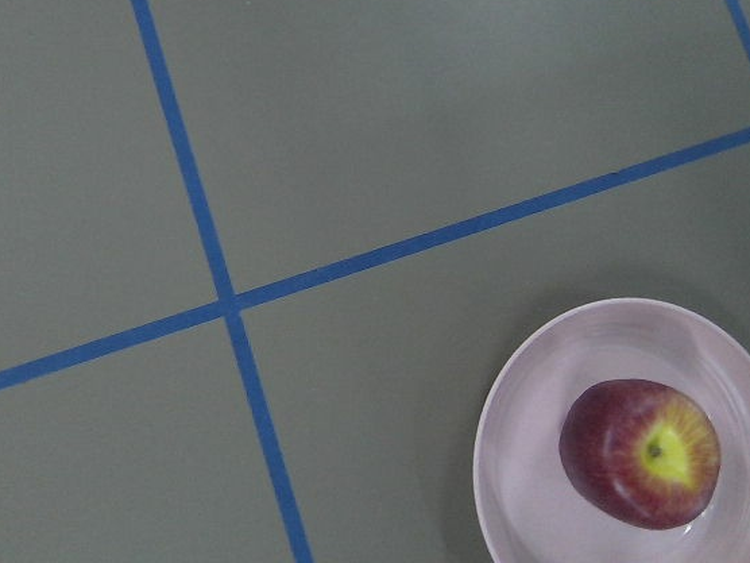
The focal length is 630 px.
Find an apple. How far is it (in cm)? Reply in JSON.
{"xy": [637, 444], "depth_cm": 32.9}
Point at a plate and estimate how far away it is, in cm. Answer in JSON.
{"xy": [536, 519], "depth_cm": 37.4}
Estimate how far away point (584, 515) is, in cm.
37.8
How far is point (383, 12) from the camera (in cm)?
42.4
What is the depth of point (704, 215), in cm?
42.4
